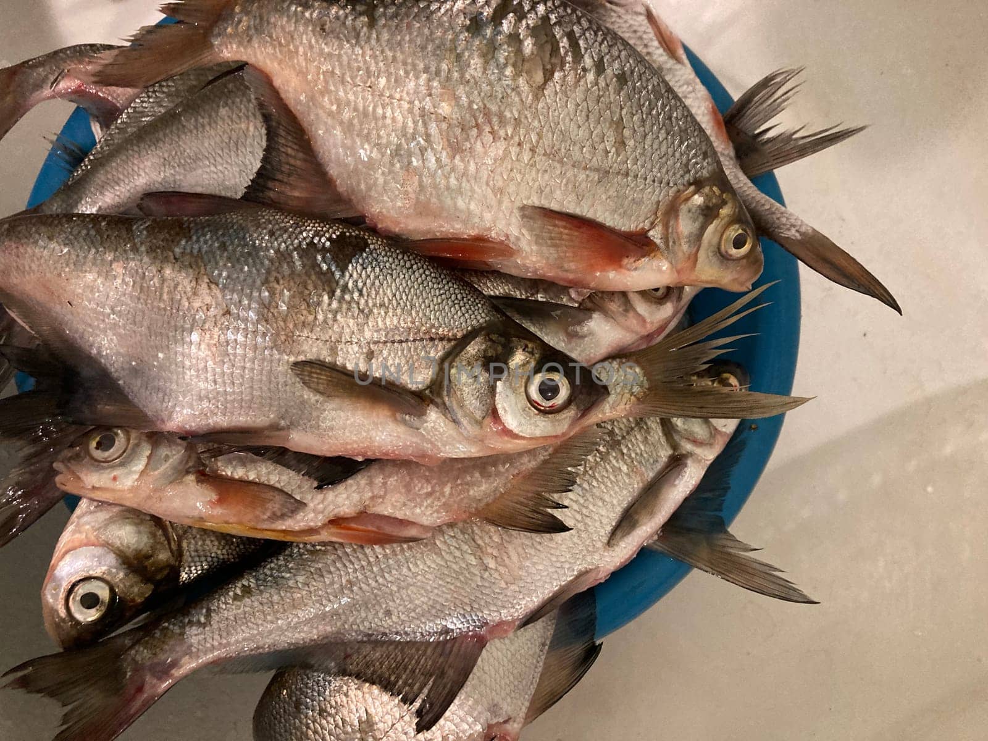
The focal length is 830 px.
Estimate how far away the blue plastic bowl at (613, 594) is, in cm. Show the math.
Edge pixels: (68, 118), (684, 580)
Physical span ≈ 36.1 cm
Span in pixels = √((684 - 68)² + (580 - 118)²) = 770 px
Distance from the camera = focal length · physical span / span in pixels = 830 · 36.1 / 770 = 38.9 cm
